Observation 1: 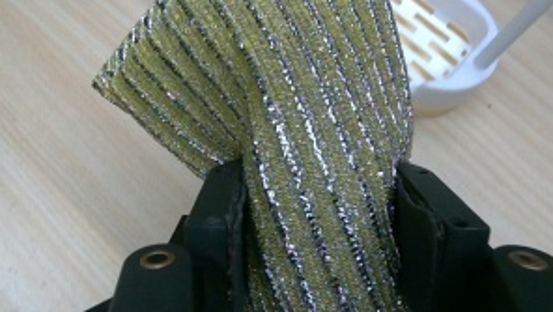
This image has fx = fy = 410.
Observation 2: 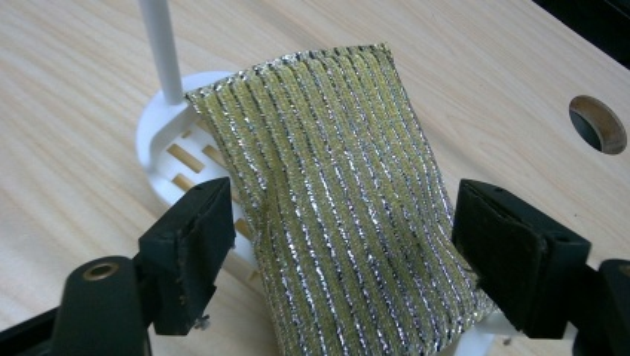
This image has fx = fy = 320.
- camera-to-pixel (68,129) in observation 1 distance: 18.8 centimetres
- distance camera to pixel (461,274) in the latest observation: 11.2 centimetres
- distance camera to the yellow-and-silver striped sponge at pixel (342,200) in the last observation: 11.5 centimetres
